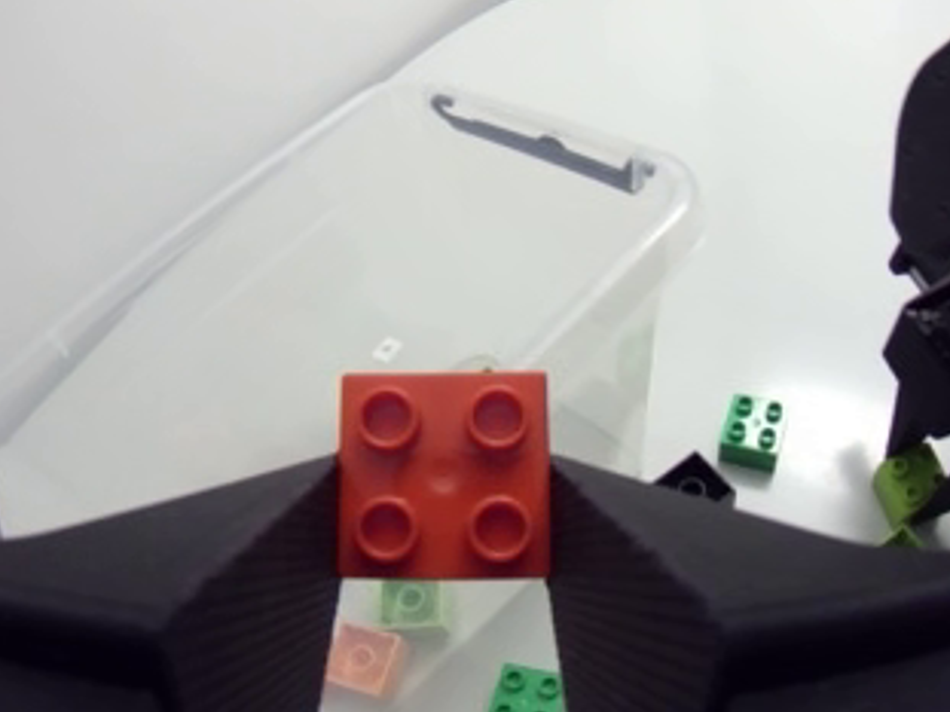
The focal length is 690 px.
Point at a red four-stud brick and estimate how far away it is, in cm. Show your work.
Position in the image: (447, 462)
Opposite edges: (442, 371), (442, 579)
Span in pixels = 579 - 371 = 208 px
True span: about 3.1 cm
Depth = focal length * true span / span in pixels = 690 * 3.1 / 208 = 10.3 cm
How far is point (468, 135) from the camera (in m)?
0.322
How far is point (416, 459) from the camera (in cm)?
10.0
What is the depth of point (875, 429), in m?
0.311
